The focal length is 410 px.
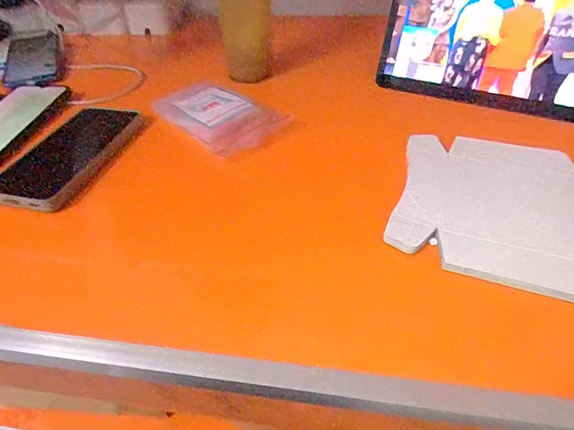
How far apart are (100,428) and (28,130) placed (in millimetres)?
801

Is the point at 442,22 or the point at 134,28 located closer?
the point at 442,22

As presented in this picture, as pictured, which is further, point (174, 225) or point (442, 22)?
point (174, 225)

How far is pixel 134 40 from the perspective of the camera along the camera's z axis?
26.71 inches

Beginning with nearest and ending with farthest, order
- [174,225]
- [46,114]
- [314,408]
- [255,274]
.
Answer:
[46,114], [174,225], [255,274], [314,408]

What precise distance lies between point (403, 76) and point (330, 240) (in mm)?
226

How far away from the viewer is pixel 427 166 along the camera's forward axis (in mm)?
389

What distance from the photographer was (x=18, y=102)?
0.460 m

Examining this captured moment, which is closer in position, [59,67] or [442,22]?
[442,22]

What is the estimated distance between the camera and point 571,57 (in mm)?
428

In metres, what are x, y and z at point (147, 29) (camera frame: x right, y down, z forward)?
(-0.238, -0.314, 0.675)

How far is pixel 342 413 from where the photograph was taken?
906 mm

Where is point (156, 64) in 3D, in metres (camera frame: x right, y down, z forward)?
(-0.230, -0.264, 0.700)

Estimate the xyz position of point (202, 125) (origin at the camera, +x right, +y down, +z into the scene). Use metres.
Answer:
(-0.090, -0.094, 0.425)

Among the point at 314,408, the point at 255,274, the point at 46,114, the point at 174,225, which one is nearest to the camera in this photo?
the point at 46,114

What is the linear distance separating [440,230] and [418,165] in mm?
85

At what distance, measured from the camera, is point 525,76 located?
45.1cm

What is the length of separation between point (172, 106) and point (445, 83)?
31.0 cm

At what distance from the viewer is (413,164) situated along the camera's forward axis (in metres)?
0.388

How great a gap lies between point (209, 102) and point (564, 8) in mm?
362

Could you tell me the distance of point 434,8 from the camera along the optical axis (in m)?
0.461

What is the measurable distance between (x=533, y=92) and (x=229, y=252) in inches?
16.28

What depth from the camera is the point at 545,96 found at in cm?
45.0
